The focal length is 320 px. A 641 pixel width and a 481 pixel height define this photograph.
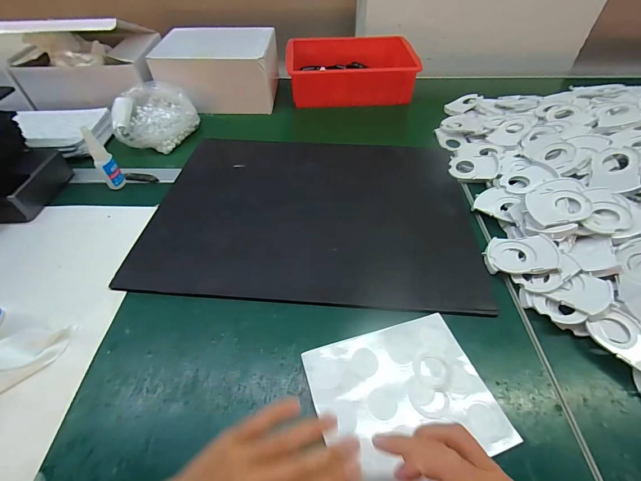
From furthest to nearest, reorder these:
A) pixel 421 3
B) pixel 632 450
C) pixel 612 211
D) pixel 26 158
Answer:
pixel 421 3 > pixel 26 158 > pixel 612 211 > pixel 632 450

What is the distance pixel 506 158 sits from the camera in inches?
21.88

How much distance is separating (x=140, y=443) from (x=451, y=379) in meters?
0.312

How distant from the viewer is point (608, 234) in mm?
408

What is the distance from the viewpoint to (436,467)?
0.664 ft

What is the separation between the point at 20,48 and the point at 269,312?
77.4cm

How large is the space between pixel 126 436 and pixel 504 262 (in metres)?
0.470

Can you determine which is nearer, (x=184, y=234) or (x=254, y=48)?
(x=184, y=234)

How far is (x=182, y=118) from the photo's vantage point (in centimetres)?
64.4

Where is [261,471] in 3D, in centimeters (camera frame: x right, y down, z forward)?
(-4.2, 16.5, 22.9)

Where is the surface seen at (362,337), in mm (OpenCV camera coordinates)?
(46, 109, 358)

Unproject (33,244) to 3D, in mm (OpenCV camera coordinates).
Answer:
(-416, 6, 465)

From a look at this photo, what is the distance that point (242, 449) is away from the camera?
24.3cm

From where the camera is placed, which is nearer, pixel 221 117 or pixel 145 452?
pixel 145 452

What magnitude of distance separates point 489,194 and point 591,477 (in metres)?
0.358

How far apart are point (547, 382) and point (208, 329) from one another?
14.73 inches

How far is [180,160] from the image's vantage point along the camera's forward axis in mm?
642

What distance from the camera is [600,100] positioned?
1.873 feet

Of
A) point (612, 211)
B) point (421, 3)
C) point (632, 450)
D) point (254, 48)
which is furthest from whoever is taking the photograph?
point (421, 3)

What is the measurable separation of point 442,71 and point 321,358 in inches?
44.63

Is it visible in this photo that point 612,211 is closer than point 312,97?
Yes

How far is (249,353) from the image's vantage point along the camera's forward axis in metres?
0.359

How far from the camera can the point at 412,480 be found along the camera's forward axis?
206 millimetres
